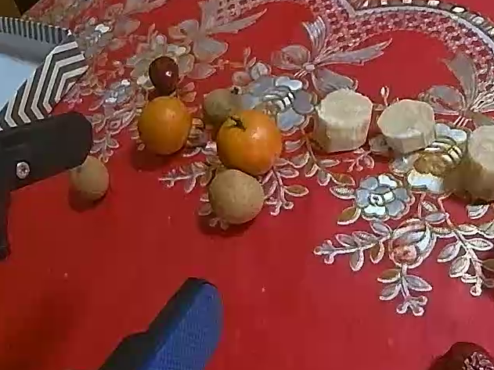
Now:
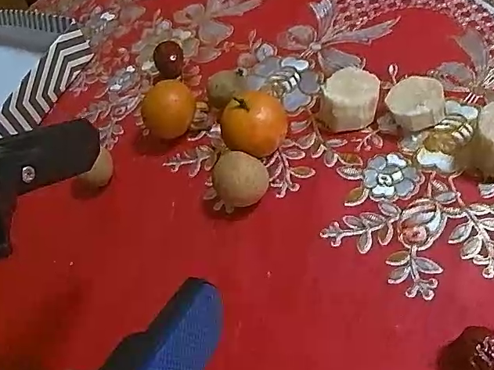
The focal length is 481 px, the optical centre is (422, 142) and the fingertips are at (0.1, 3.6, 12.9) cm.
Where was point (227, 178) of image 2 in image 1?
[223, 195]
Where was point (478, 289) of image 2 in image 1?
[467, 306]
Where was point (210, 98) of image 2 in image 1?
[205, 116]
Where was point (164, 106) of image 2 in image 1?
[160, 122]
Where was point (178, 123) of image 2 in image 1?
[174, 139]
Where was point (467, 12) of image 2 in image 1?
[457, 35]
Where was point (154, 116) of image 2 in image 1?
[150, 131]
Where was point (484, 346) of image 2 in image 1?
[473, 361]
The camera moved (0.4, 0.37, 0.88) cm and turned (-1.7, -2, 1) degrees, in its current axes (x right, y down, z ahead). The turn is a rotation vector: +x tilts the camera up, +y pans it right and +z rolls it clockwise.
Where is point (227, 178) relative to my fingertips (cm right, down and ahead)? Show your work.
Match in image 1: (223, 195)
Lens distortion: too large to triangulate
Depth by eye ≈ 21.1 cm
Right of the camera ≈ -9.1 cm
Down from the camera ≈ 1.7 cm
Offset = (right, down, depth) - fingertips = (-9.1, 1.7, 21.1) - (0.1, 3.6, 12.9) = (-9.2, -1.9, 8.2) cm
Between the fingers? no
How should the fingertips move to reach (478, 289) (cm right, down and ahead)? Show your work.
Match in image 1: (467, 306)
Lens distortion: small
Corrected for the turn = (467, 306) rotated by (1.7, 2, -1) degrees = (486, 290)
Disparity in x = 486 - 478 = 8 px, too small to triangulate
Depth by eye ≈ 19.8 cm
Right of the camera ≈ 2.4 cm
Down from the camera ≈ 6.3 cm
Offset = (right, down, depth) - fingertips = (2.4, 6.3, 19.8) - (0.1, 3.6, 12.9) = (2.3, 2.7, 6.9) cm
Between the fingers? no
